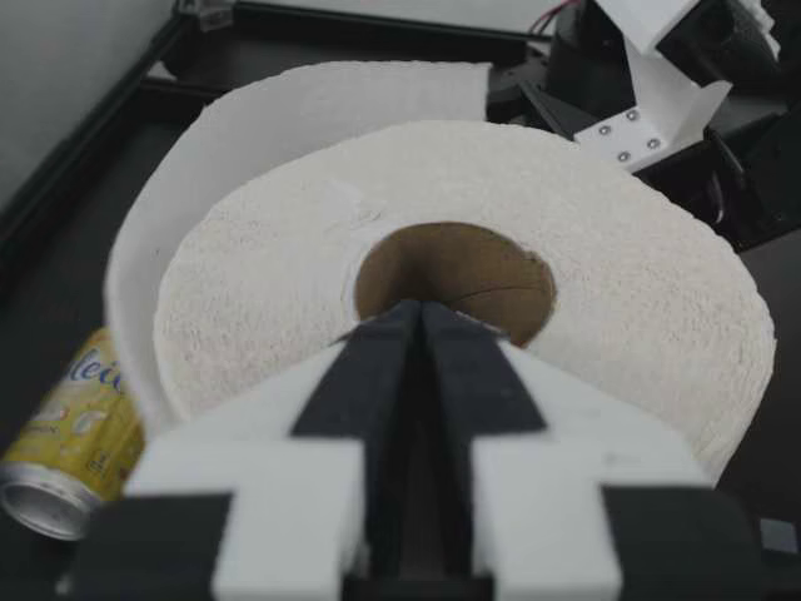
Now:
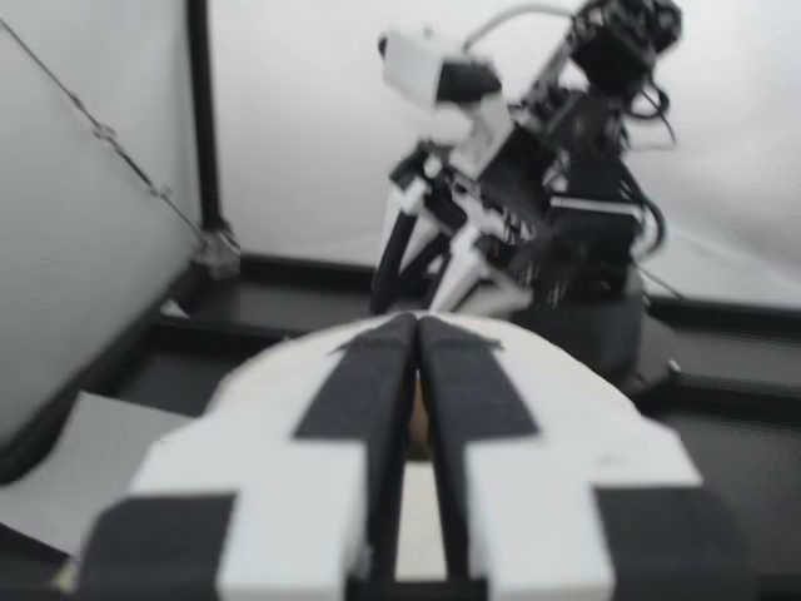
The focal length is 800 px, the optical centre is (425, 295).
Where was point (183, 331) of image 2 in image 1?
[170, 96]
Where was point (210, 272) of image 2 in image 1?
[198, 23]
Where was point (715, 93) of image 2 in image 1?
out of view
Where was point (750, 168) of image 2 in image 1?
out of view
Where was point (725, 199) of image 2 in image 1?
out of view
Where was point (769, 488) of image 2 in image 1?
out of view
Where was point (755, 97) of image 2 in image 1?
out of view
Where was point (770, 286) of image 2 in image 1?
out of view
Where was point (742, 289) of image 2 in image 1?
out of view
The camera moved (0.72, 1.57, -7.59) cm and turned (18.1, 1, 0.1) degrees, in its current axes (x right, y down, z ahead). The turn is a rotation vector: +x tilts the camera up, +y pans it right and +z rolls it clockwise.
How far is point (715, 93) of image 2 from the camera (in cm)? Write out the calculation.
In image 1: out of view, so can't triangulate
Estimated depth ≈ 80.4 cm
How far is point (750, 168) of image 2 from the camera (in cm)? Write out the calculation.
In image 1: out of view, so can't triangulate
Estimated depth ≈ 83.0 cm
